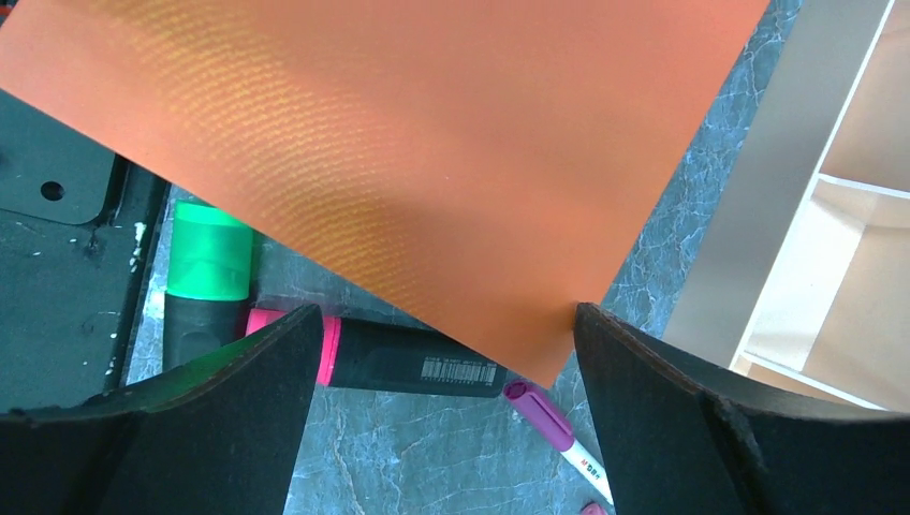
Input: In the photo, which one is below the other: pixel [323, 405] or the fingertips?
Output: pixel [323, 405]
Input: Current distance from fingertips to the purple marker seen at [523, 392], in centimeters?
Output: 7.7 cm
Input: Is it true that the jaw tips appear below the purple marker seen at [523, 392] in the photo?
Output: no
